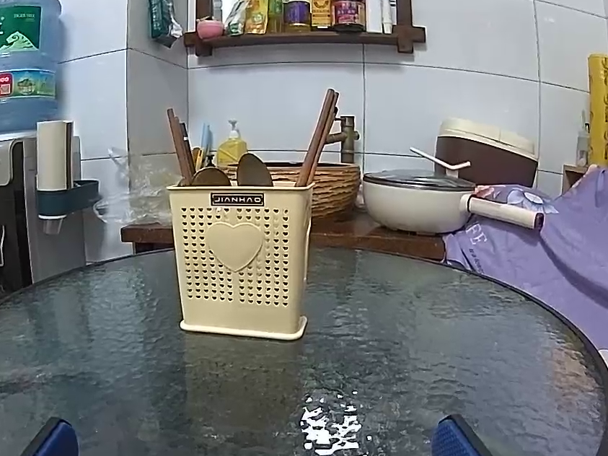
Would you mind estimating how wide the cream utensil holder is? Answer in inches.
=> 5 inches
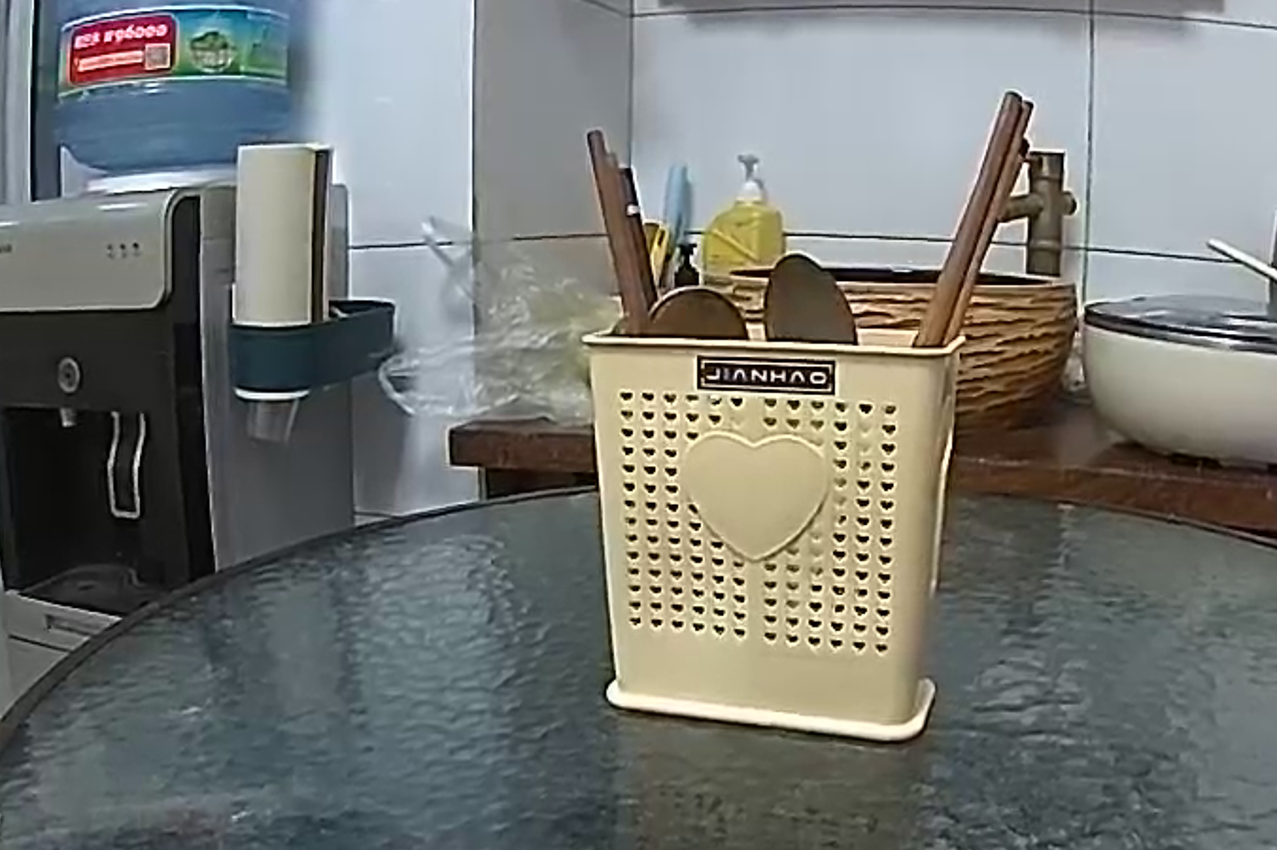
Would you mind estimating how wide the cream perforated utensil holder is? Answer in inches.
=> 5 inches
